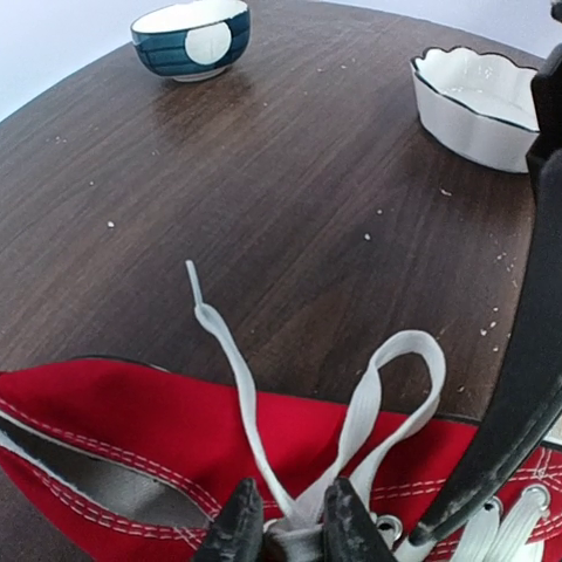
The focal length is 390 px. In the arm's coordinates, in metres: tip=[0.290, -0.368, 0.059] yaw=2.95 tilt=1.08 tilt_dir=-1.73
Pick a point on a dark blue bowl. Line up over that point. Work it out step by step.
Dark blue bowl: pixel (185, 41)
Spot straight below the gripper: (292, 497)
Offset right in the image ≈ -0.087 m
Offset up in the image ≈ 0.314 m
Image right, in the arm's axes = (cos(yaw), sin(yaw)) = (cos(2.95), sin(2.95)) = (-0.982, 0.190)
Image up, in the arm's axes = (-sin(yaw), cos(yaw)) = (-0.190, -0.982)
Move = offset right × image right + offset up × image up = -0.087 × (-0.982, 0.190) + 0.314 × (-0.190, -0.982) = (0.026, -0.325) m
New position = tip + move = (0.290, -0.368) + (0.026, -0.325) = (0.316, -0.693) m
Length of the move = √(0.026² + (-0.325)²) = 0.326 m
Lined up to begin with (within 0.02 m)? 0.326 ≥ 0.02, so no
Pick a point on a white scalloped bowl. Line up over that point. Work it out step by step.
White scalloped bowl: pixel (473, 98)
Spot straight below the gripper: (292, 497)
Offset right in the image ≈ 0.150 m
Offset up in the image ≈ 0.286 m
Image right, in the arm's axes = (cos(yaw), sin(yaw)) = (cos(2.95), sin(2.95)) = (-0.982, 0.190)
Image up, in the arm's axes = (-sin(yaw), cos(yaw)) = (-0.190, -0.982)
Move = offset right × image right + offset up × image up = 0.150 × (-0.982, 0.190) + 0.286 × (-0.190, -0.982) = (-0.202, -0.252) m
New position = tip + move = (0.290, -0.368) + (-0.202, -0.252) = (0.088, -0.620) m
Length of the move = √((-0.202)² + (-0.252)²) = 0.323 m
Lined up to begin with (within 0.02 m)? 0.323 ≥ 0.02, so no
